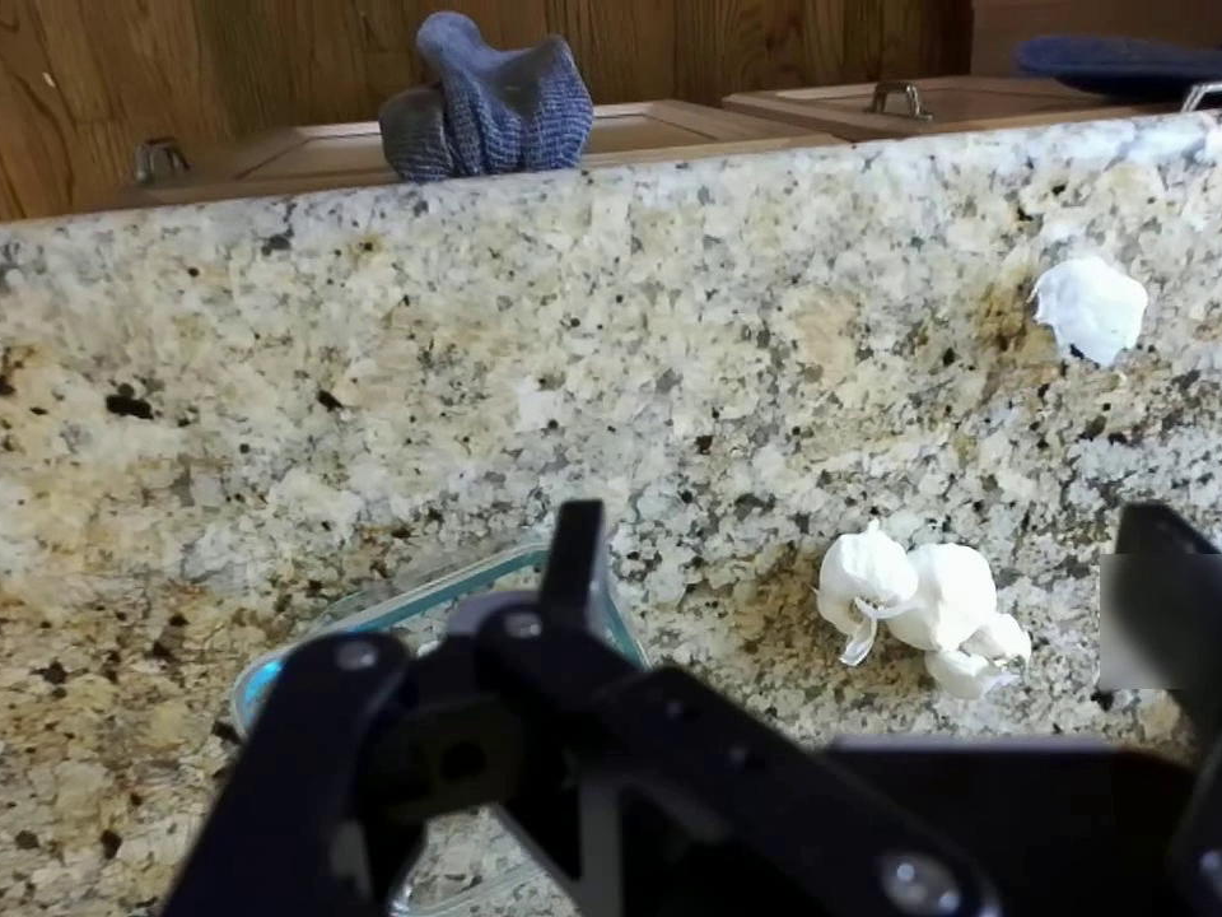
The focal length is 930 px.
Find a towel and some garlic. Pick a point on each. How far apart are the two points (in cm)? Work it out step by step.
Towel: at (489, 101), depth ≈ 47.9 cm
Garlic: at (945, 599), depth ≈ 46.7 cm
Gap in the image plane ≈ 34.2 cm
Depth gap = 47.9 - 46.7 = 1.2 cm
Straight-line distance = √(gap in the image plane² + depth gap²) = √(34.2² + 1.2²) = 34.2 cm
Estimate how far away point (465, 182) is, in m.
0.39
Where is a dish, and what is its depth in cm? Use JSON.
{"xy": [415, 609], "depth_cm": 38.0}
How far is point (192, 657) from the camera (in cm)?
43.3
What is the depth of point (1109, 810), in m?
0.09
